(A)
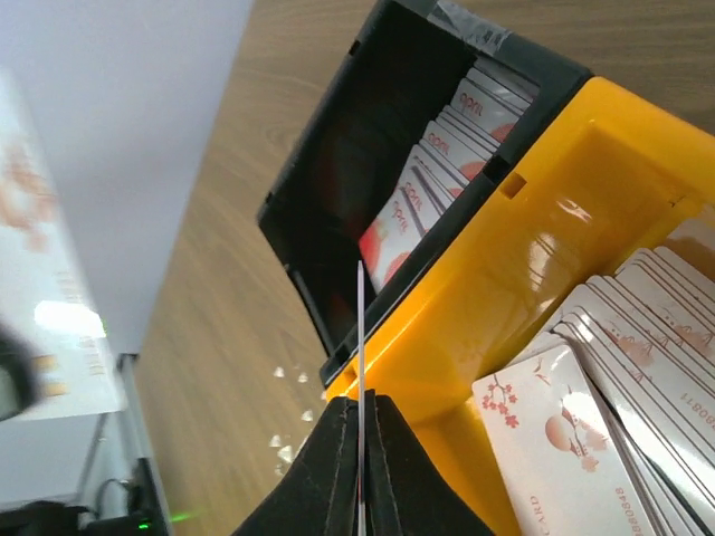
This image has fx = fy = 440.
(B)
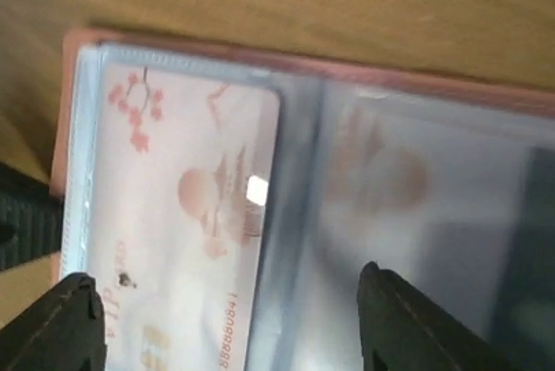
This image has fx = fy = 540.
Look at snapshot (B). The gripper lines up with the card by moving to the left.
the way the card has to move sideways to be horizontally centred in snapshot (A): left.
